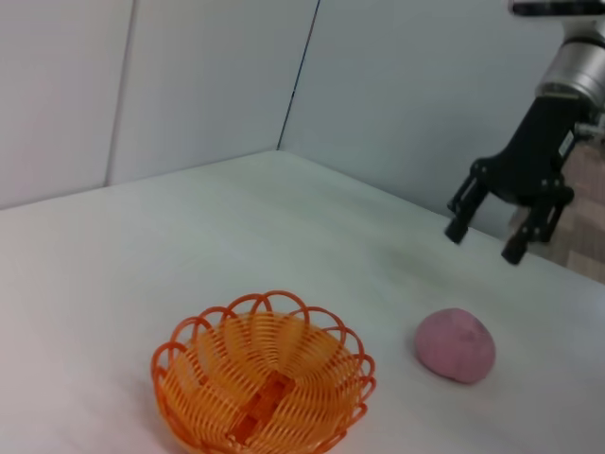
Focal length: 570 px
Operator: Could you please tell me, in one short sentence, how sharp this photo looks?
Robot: The photo looks somewhat soft and slightly blurry.
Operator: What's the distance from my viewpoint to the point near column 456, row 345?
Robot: 45.6 cm
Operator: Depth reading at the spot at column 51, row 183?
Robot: 55.7 cm
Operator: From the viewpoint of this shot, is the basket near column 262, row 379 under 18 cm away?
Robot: No
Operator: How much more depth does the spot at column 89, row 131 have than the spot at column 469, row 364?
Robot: 11.6 cm
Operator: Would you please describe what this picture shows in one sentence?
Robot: An orange woven basket and a rounded pink object rest on a white surface, with a black robotic gripper above them at the right and pale walls behind.
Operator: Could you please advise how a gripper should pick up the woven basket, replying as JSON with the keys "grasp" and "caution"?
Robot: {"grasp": "Pinch the looped rim gently from above and lift slowly", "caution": "Keep the basket level so that its contents do not fall out, and avoid crushing the thin woven strands"}
